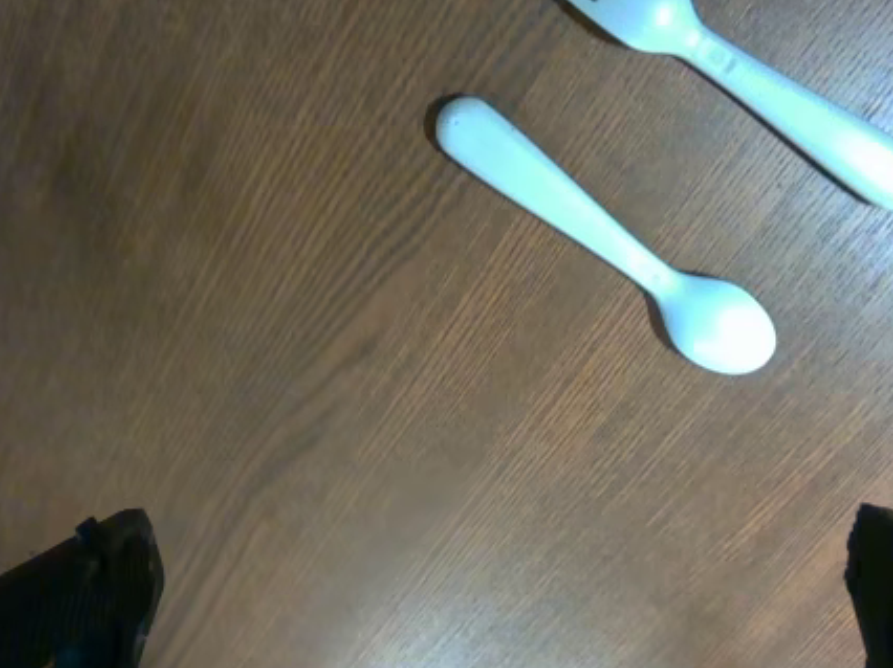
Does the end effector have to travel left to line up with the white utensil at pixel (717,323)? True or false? False.
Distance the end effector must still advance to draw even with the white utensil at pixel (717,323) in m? Approx. 0.160 meters.
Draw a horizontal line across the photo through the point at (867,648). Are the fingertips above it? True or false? True.
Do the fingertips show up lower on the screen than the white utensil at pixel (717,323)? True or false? True.
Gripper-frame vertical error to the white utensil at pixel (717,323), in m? Down 0.045 meters.
